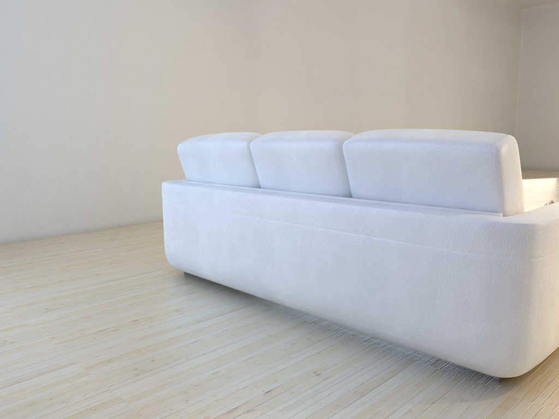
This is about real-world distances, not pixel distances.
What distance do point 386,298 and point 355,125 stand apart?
215 inches

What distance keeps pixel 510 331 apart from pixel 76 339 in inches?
65.7

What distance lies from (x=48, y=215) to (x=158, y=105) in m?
1.47

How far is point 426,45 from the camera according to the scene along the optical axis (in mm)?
8139

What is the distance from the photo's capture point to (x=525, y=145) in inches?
438

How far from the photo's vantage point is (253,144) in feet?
7.72

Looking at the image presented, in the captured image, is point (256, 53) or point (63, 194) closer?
point (63, 194)

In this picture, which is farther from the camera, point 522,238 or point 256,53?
point 256,53

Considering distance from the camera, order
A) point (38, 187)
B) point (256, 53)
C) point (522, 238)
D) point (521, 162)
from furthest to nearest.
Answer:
point (521, 162) > point (256, 53) > point (38, 187) > point (522, 238)

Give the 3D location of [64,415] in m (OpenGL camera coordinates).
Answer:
(-0.66, -0.63, -1.48)

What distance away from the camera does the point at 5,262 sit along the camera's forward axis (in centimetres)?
330

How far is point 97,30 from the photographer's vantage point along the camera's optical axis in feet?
14.0

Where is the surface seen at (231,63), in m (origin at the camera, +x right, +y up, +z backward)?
(-0.53, 1.61, -5.33)

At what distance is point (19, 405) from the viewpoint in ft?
5.04

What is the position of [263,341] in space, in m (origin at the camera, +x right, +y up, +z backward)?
(-0.06, -0.54, -1.99)

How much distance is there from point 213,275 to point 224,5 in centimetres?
363

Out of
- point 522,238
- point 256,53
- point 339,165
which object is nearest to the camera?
point 522,238

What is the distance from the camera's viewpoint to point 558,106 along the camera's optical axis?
10.6 meters

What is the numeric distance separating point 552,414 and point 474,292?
1.35 ft

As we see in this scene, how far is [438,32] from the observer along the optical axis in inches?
329

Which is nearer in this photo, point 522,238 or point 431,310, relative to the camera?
point 522,238

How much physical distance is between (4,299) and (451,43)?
27.7ft

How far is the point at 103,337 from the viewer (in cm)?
205
